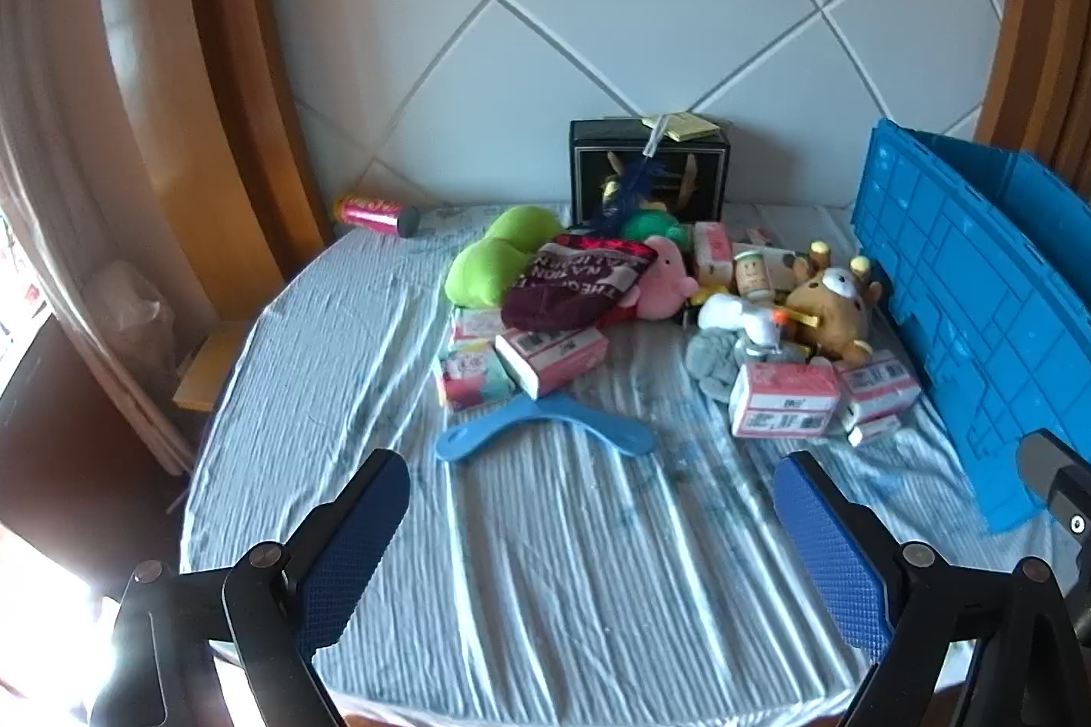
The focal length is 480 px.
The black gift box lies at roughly 0.77 meters from the camera.
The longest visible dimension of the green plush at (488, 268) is 0.20 meters.
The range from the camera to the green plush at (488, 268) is 0.66 meters.
